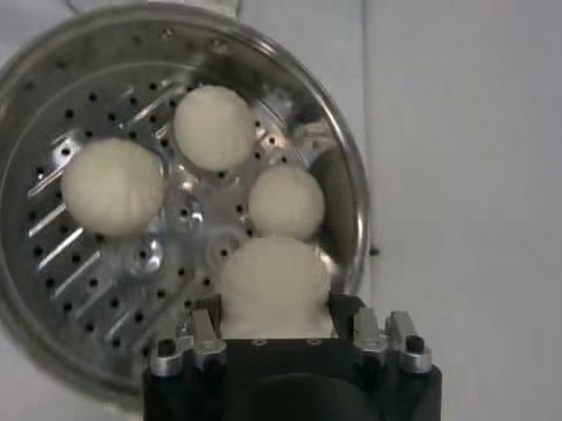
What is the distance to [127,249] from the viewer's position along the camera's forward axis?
0.303 meters

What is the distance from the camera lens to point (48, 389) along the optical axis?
37.7 centimetres

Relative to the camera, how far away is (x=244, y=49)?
0.327m

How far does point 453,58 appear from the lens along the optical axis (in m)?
0.540

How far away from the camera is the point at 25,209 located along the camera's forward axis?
0.903 ft

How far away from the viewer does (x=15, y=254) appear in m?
0.263

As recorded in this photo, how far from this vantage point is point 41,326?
0.856ft

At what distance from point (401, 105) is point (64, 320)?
546 millimetres

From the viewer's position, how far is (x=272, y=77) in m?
0.346

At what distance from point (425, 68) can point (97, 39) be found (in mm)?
471

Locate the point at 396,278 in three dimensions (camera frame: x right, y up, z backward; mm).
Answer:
(171, -102, -569)

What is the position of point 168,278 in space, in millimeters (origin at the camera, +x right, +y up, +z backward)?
(-96, -58, -314)

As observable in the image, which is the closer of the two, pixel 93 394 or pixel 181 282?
pixel 93 394

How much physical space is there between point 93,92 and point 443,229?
462 millimetres

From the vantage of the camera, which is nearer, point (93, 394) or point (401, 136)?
point (93, 394)

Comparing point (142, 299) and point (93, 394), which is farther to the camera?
point (142, 299)

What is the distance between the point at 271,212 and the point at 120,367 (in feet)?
0.570

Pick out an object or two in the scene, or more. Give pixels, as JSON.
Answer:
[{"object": "steamed baozi", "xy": [275, 286]}]
